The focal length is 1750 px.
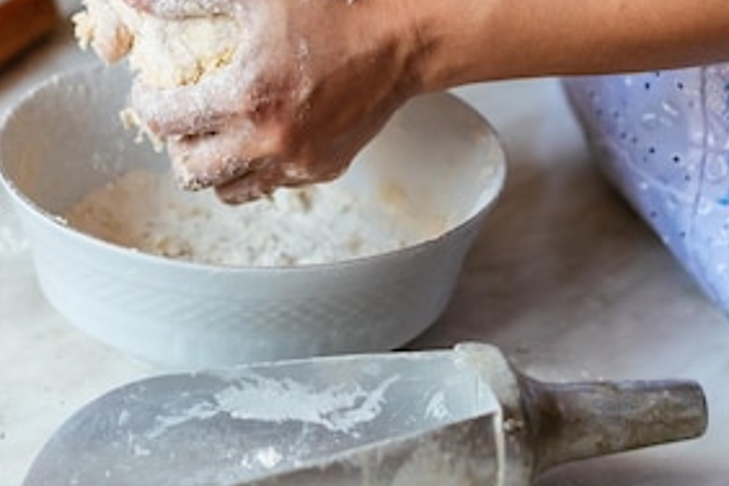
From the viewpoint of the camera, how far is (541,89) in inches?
58.9

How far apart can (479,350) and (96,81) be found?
397 mm

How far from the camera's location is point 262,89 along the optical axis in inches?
37.4

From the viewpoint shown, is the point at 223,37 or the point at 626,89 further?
the point at 626,89

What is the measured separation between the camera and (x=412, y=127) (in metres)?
1.27

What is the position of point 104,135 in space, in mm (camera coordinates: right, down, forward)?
(-188, -77, 1257)

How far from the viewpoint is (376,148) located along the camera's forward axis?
1275 mm

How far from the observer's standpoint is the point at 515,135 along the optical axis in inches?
56.3

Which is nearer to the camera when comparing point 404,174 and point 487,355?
point 487,355

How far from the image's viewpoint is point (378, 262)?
3.43 ft

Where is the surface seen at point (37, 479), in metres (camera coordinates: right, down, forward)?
(-0.18, 0.13, 0.96)

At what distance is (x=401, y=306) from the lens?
43.0 inches

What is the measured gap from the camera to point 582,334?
3.89ft

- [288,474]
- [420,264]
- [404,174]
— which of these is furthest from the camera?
[404,174]

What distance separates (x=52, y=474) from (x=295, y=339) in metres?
0.18

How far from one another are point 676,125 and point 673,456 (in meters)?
0.25

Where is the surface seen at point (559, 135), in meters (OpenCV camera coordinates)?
(0.16, -0.09, 1.43)

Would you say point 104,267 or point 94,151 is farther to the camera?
point 94,151

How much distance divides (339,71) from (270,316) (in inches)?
6.8

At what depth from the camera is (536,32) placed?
0.97 meters

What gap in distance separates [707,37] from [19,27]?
0.70 meters

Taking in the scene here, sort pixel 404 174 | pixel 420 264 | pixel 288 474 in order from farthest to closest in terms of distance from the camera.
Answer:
pixel 404 174 > pixel 420 264 > pixel 288 474

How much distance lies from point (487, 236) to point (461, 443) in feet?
1.22
